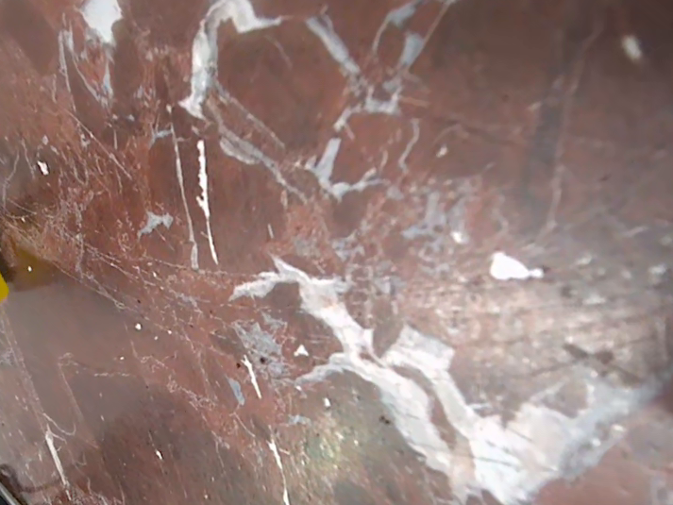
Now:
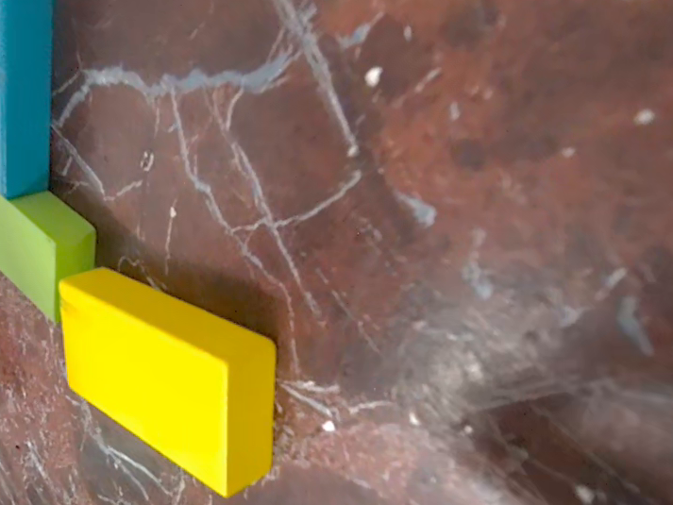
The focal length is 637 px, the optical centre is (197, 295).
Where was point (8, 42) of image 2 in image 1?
out of view
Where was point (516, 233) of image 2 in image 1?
out of view
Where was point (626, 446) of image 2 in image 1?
[17, 196]
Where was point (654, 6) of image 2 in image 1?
out of view
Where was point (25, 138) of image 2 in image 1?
out of view
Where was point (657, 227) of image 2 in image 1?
out of view
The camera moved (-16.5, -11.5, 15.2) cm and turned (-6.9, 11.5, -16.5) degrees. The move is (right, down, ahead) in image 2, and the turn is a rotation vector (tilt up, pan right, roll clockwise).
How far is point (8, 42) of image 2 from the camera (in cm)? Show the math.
Same point in image 1: out of view, so can't triangulate
Depth ~ 15.4 cm
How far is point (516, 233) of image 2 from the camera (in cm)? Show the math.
Same point in image 1: out of view, so can't triangulate
Depth ~ 9.0 cm
